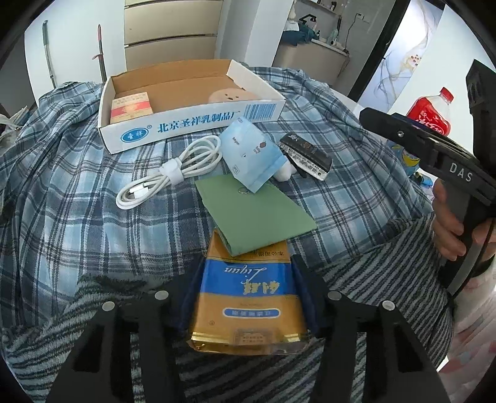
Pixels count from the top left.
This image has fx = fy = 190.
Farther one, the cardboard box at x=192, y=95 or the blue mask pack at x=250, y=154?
the cardboard box
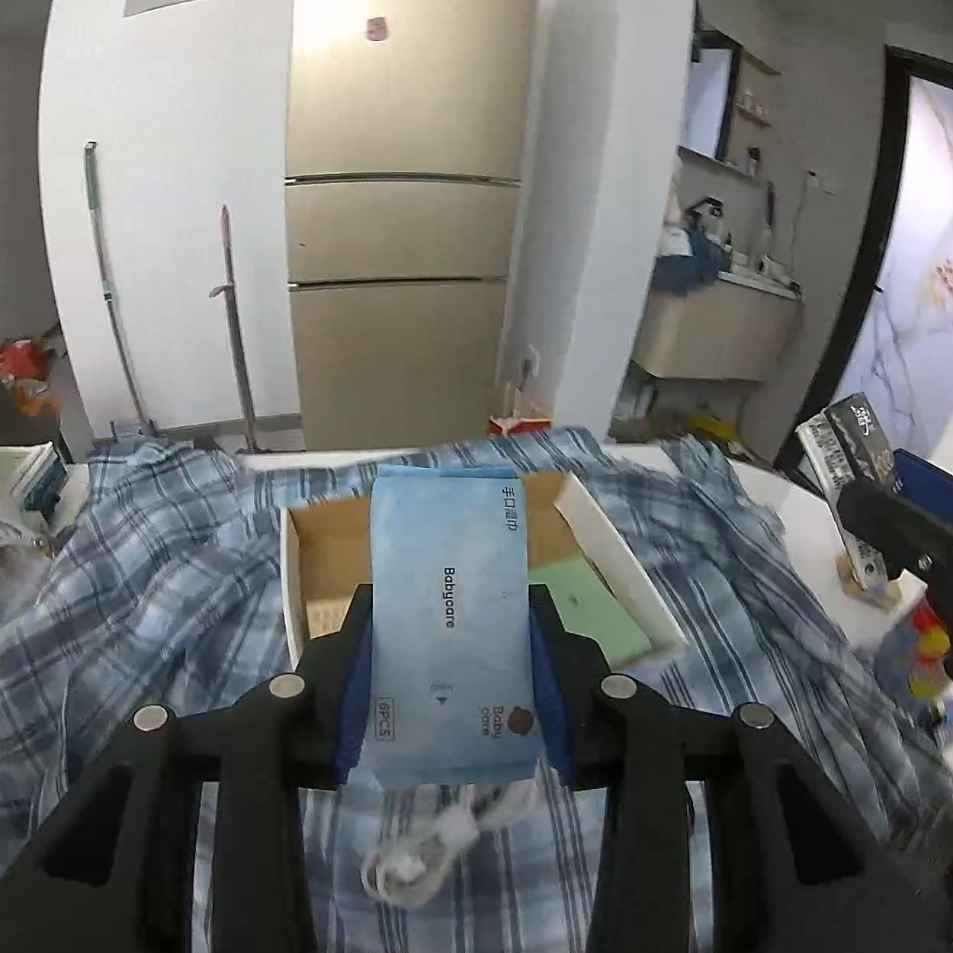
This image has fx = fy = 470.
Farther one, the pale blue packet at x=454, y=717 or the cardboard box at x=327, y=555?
the cardboard box
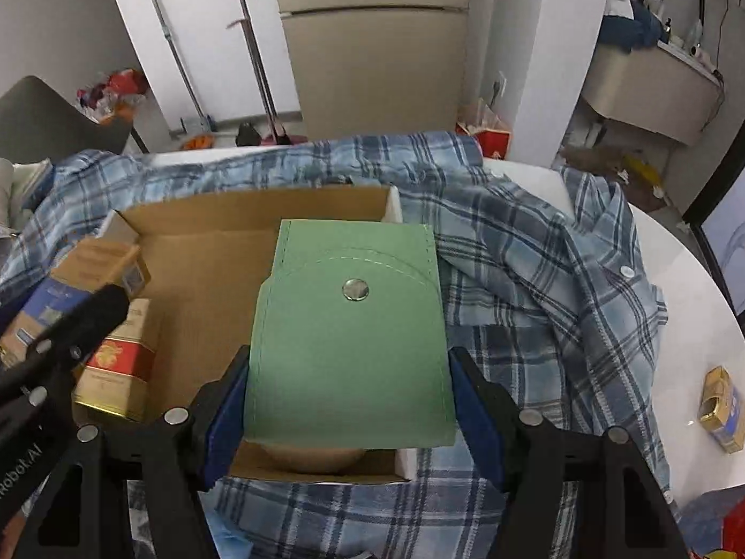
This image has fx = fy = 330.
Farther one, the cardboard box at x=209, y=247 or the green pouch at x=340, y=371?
the cardboard box
